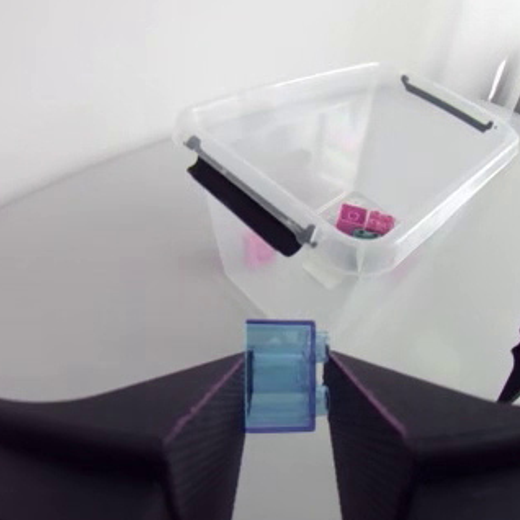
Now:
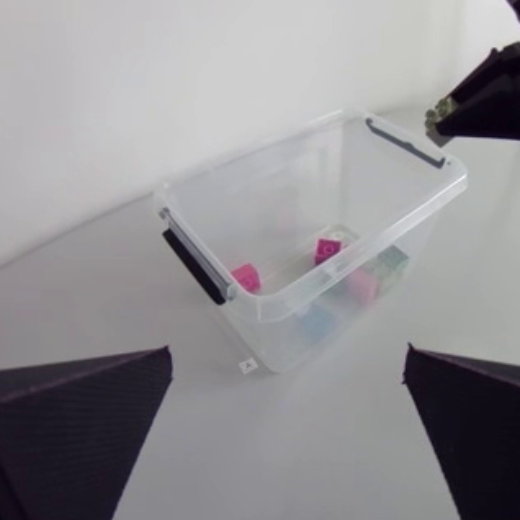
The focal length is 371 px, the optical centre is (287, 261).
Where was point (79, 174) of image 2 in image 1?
[55, 121]
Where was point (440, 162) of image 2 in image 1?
[486, 126]
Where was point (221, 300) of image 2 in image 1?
[294, 247]
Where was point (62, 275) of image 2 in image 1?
[28, 240]
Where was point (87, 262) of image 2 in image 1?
[59, 225]
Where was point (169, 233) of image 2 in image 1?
[200, 166]
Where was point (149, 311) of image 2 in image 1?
[141, 282]
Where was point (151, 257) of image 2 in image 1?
[139, 219]
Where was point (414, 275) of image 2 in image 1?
[440, 248]
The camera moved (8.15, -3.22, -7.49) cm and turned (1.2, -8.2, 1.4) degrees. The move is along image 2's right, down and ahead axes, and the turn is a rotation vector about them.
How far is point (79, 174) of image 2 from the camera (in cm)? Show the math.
Match in image 1: (55, 121)
Lens distortion: too large to triangulate
Estimated depth ≈ 53.1 cm
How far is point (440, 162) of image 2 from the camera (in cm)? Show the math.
Match in image 1: (486, 126)
Lens distortion: too large to triangulate
Estimated depth ≈ 37.5 cm
